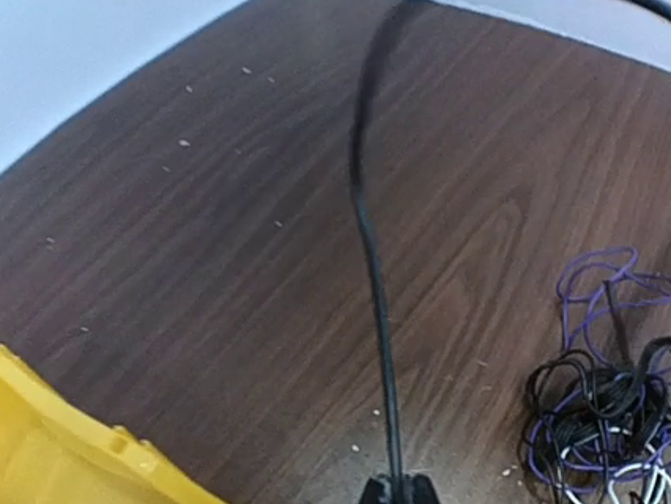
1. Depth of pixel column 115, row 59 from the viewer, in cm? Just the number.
54
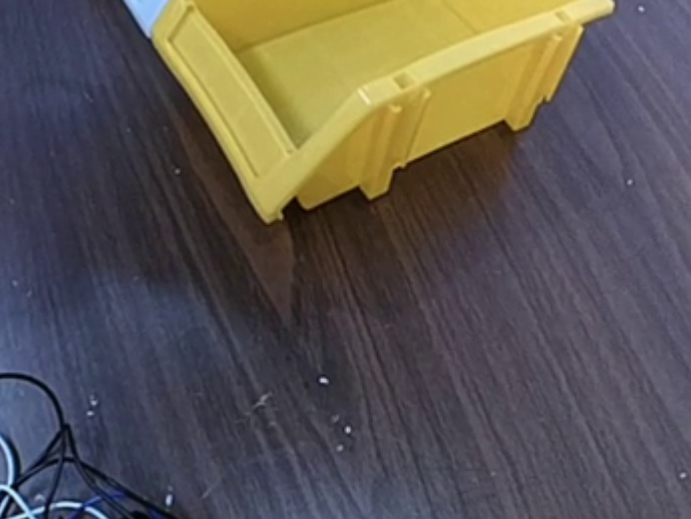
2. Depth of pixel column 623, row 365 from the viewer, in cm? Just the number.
28
